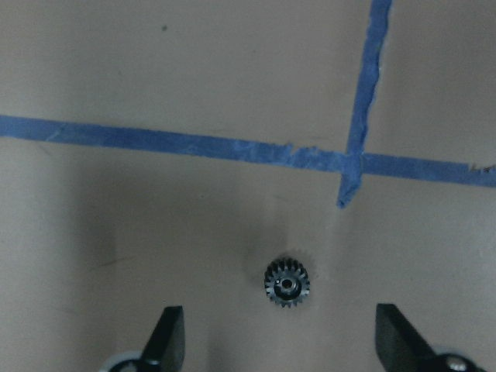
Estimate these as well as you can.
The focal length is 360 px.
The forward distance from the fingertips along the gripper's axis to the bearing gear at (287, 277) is 0.6 in.
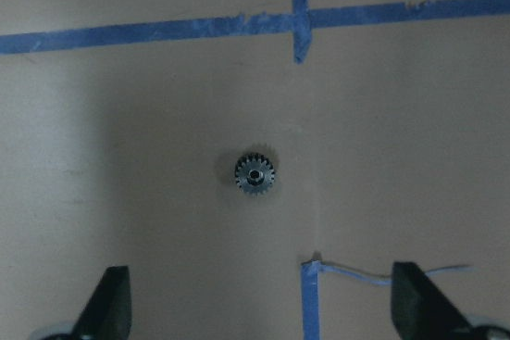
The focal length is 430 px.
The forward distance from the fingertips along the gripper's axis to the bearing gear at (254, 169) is 3.1 in.
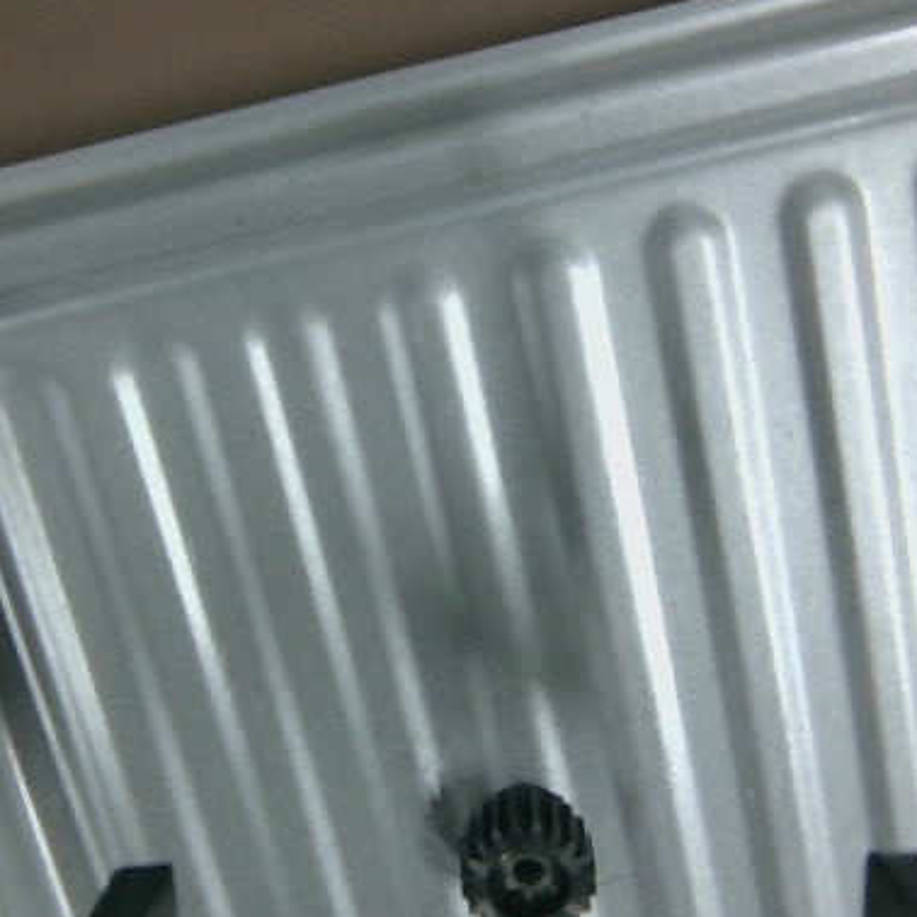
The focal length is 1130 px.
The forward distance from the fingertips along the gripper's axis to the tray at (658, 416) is 0.8 in.
